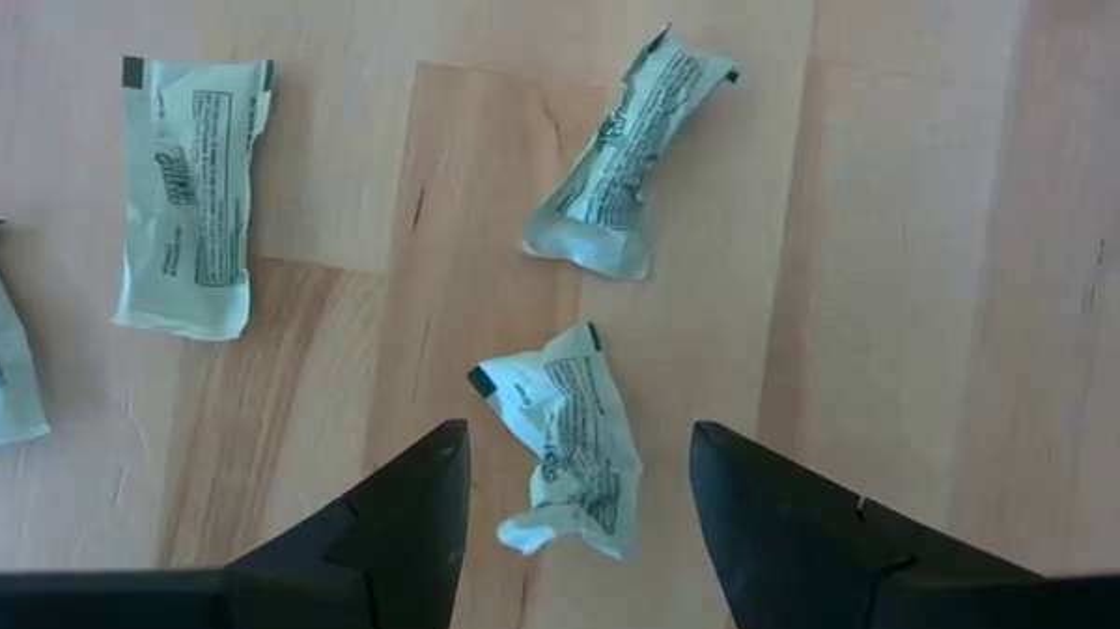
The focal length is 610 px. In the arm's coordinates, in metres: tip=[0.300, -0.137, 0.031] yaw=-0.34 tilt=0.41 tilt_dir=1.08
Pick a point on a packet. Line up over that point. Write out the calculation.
Packet: pixel (196, 105)
Going straight down, the gripper lands at: (568, 435)
Error right in the picture: about -0.083 m
Error up in the picture: about 0.073 m
Picture right, in the arm's axes = (cos(yaw), sin(yaw)) = (cos(-0.34), sin(-0.34)) = (0.943, -0.333)
Picture up, in the arm's axes = (-sin(yaw), cos(yaw)) = (0.333, 0.943)
Move = error right * picture right + error up * picture up = -0.083 * (0.943, -0.333) + 0.073 * (0.333, 0.943) = (-0.054, 0.096) m
New position = tip + move = (0.300, -0.137) + (-0.054, 0.096) = (0.246, -0.041) m
Distance to move = sqrt((-0.054)^2 + 0.096^2) = 0.110 m
Lined up before moving (within 0.02 m)? 0.110 >= 0.02, so no
